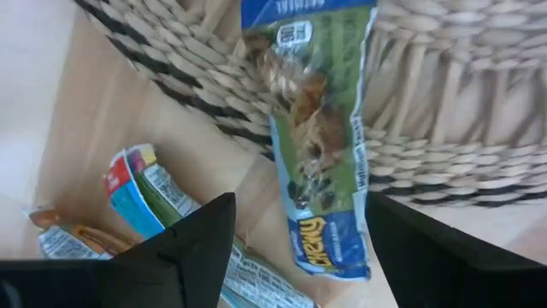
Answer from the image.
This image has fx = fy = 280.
distance from camera to the spot at pixel (x=161, y=169)?
[A] 5.1 inches [B] 2.5 inches
Answer: A
which one closer to camera, the spot at pixel (x=508, y=65) or the spot at pixel (x=265, y=213)?
[A] the spot at pixel (x=508, y=65) [B] the spot at pixel (x=265, y=213)
Answer: A
Estimate depth: the spot at pixel (x=73, y=265).
[A] 1.4 inches [B] 2.3 inches
Answer: A
Does the spot at pixel (x=344, y=32) lie beyond 7 inches of the camera?
[A] No [B] Yes
Answer: A
How far would I have to move to get from the spot at pixel (x=161, y=169) to the spot at pixel (x=508, y=65) in a straight line?
[A] 5.9 inches [B] 9.9 inches
Answer: A
